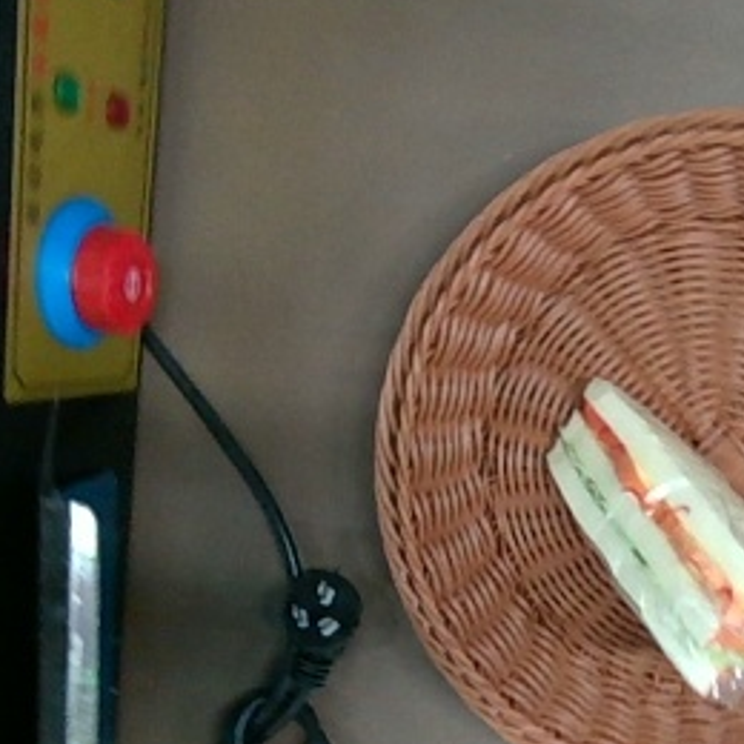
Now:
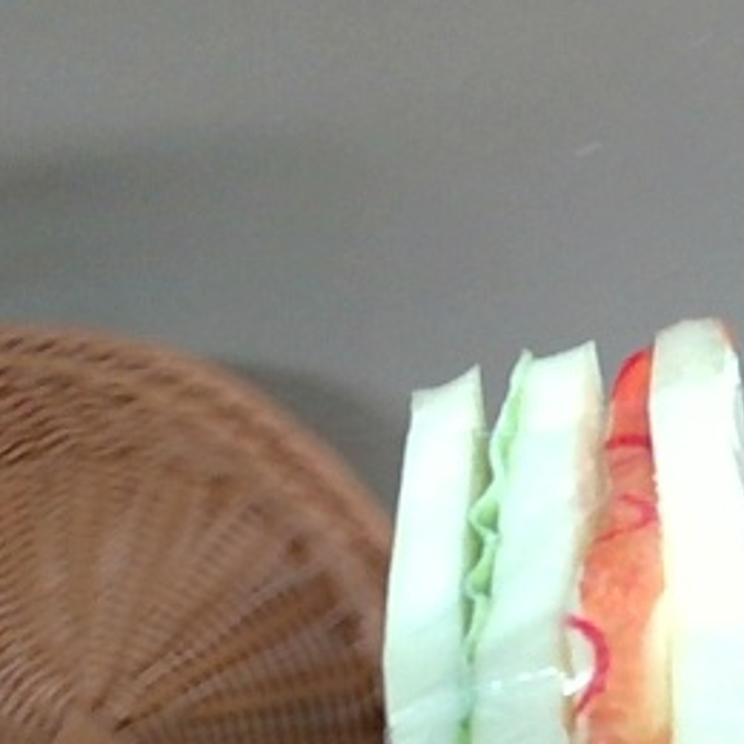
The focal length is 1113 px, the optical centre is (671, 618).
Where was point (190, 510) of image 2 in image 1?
out of view
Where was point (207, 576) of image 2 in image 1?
out of view
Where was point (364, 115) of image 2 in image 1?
out of view
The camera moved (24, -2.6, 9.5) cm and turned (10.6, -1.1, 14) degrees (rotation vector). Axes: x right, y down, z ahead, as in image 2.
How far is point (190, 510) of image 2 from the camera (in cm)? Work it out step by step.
In image 1: out of view, so can't triangulate
Depth by eye ≈ 39.3 cm
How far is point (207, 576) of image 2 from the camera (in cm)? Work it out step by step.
In image 1: out of view, so can't triangulate
Depth by eye ≈ 39.5 cm
